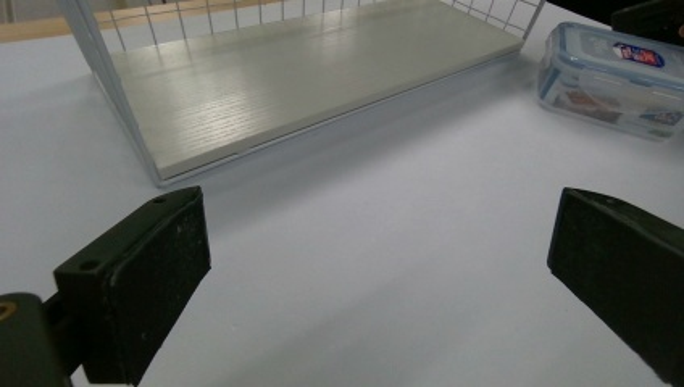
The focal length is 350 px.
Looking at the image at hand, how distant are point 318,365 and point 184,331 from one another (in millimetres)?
65

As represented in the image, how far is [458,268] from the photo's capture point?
0.649ft

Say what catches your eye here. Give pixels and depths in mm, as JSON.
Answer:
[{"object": "container", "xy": [607, 76], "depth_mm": 276}]

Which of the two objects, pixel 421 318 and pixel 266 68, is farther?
pixel 266 68

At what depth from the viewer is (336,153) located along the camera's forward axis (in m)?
0.25

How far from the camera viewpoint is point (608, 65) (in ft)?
0.90

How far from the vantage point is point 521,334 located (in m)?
0.17

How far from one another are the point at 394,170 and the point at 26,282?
0.705 ft

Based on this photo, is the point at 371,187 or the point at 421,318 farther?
the point at 371,187

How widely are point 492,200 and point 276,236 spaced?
0.473 ft

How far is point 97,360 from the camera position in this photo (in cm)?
6.2

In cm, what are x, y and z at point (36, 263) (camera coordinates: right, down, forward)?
(-15.7, 3.6, 17.8)

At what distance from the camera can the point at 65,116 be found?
254 millimetres

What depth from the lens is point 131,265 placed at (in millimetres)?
63

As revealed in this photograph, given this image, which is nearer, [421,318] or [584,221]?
[584,221]

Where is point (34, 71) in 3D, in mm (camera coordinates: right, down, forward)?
(-254, -101, 288)

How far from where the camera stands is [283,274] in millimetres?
186

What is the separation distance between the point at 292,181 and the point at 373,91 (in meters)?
0.11
